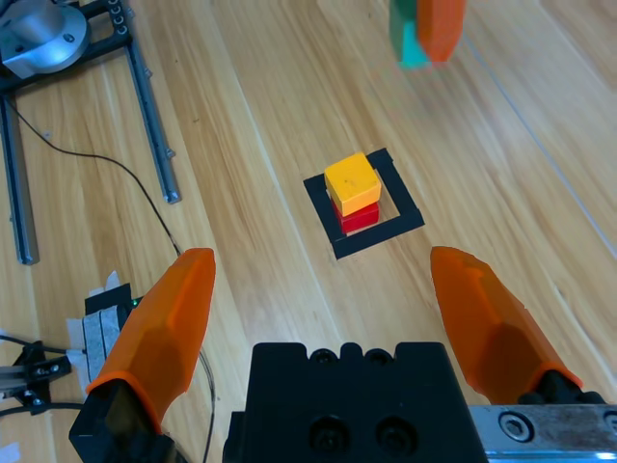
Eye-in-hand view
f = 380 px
**Question:** Which is at less depth: the spot at pixel (524, 137) or the green cube seen at (410, 40)?
**Answer:** The green cube seen at (410, 40).

**Question:** Which is at less depth: the spot at pixel (96, 14) or the spot at pixel (557, 63)?
**Answer:** The spot at pixel (557, 63).

**Question:** Which is at less depth: the spot at pixel (436, 439) or the metal stand seen at (146, 92)?
**Answer:** The spot at pixel (436, 439).

**Question:** Which is at less depth: the spot at pixel (27, 124) or the spot at pixel (580, 344)?
**Answer:** The spot at pixel (580, 344).

**Question:** How far does the camera sit from the spot at pixel (26, 56) (centimetres)?
**Answer:** 47.5 centimetres.

**Question:** Measure how far the green cube seen at (410, 40) and the metal stand seen at (146, 92) are from each other. Report lengths in centimetres.
**Answer:** 37.4 centimetres.

